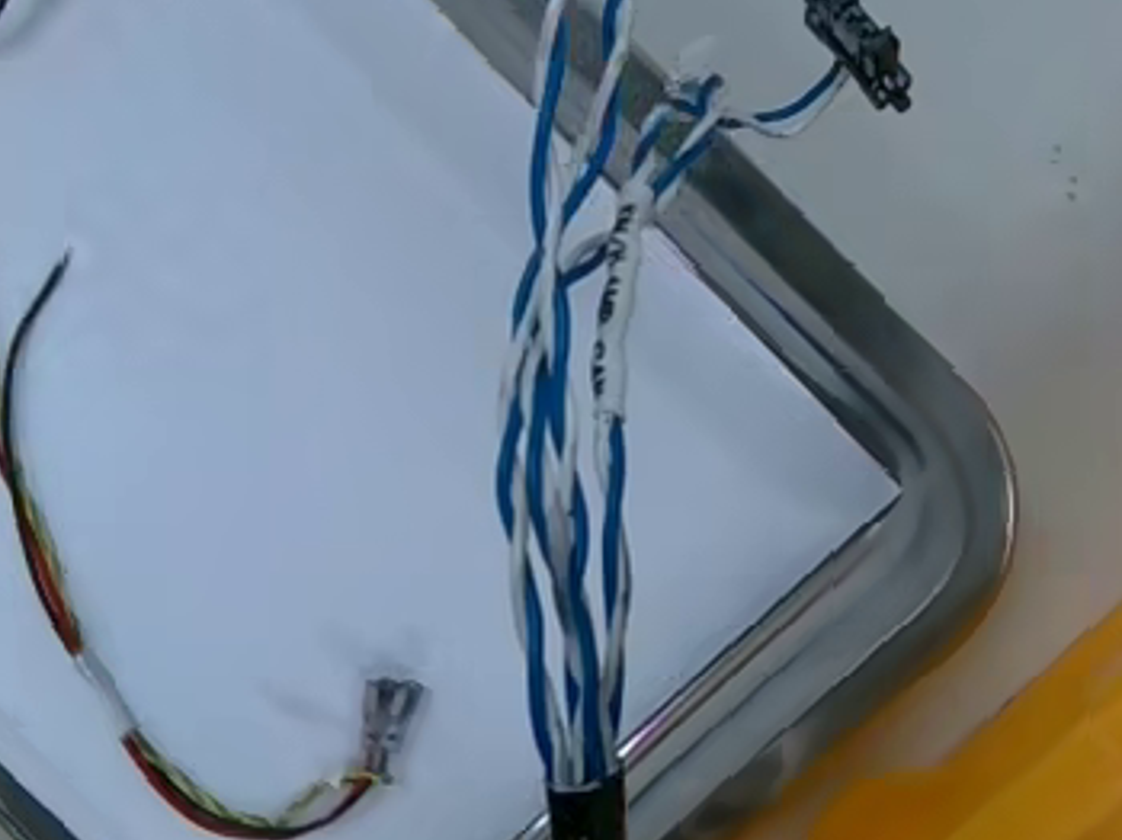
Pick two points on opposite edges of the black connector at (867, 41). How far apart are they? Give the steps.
Actual size ≈ 1.3 cm
Endpoints: (842, 63), (886, 26)
Size in the image = √((886 − 842)² + (63 − 26)²) = 57 px
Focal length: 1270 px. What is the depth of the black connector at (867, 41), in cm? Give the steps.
Distance from the camera = focal length × actual size ÷ size in the image = 1270 × 1.3 ÷ 57 = 29.0 cm
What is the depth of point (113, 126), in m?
0.292
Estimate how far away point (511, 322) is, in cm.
29.3
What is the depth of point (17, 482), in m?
0.306
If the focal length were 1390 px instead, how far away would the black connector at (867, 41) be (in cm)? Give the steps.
Distance from the camera = focal length × actual size ÷ size in the image = 1390 × 1.3 ÷ 57 = 31.7 cm
